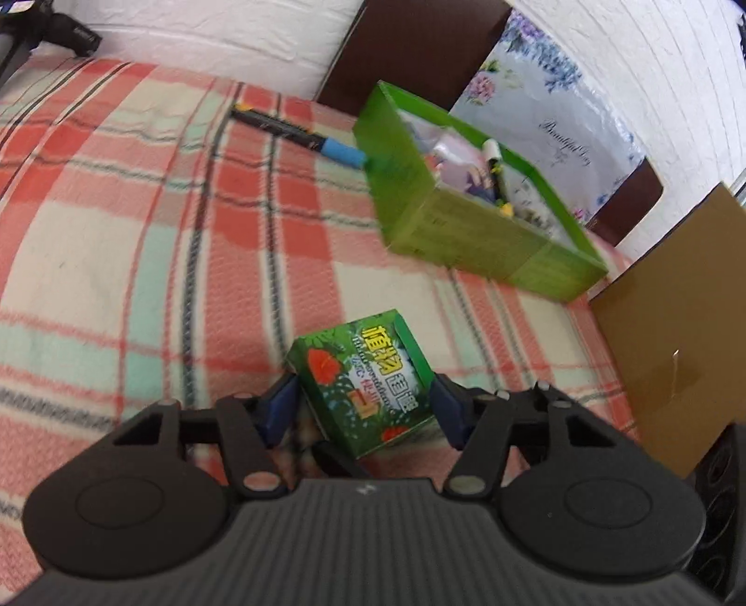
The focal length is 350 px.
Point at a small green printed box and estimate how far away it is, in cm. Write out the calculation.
Pixel: (368, 382)
Opposite edges: (337, 326), (399, 441)
Size in pixels = sqrt((399 - 337)^2 + (441 - 326)^2) = 131 px
True size: about 6.0 cm
Depth = focal length * true size / size in pixels = 350 * 6.0 / 131 = 16.0 cm
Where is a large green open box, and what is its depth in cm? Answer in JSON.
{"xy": [471, 219], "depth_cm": 23.7}
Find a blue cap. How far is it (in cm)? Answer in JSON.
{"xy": [342, 152], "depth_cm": 29.8}
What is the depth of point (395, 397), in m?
0.15
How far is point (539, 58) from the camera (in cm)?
35.3
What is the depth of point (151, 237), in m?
0.17
